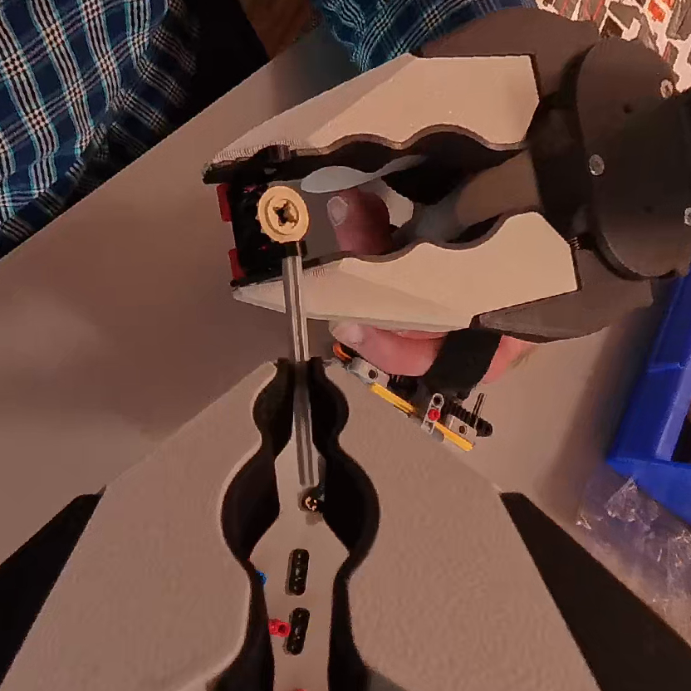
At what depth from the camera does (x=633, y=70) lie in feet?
0.73

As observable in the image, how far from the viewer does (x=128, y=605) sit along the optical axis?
72mm

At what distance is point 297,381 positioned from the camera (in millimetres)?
137

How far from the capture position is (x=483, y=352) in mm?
229

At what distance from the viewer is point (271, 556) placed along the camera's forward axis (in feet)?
1.07
